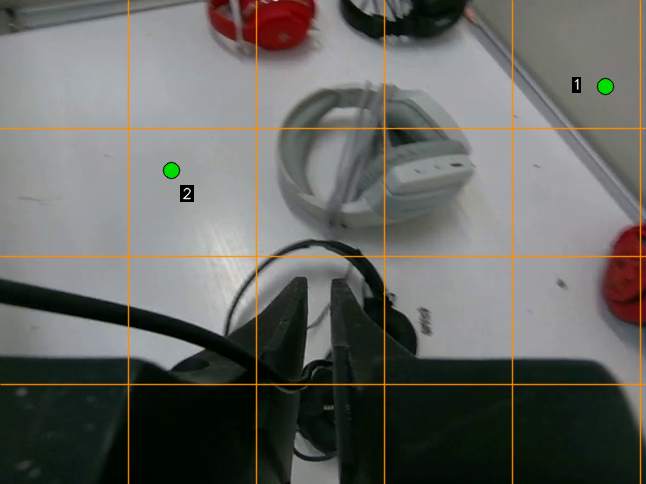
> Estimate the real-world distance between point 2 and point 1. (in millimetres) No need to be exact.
approximately 554 mm
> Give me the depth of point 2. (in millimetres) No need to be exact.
approximately 480 mm
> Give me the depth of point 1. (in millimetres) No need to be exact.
approximately 534 mm
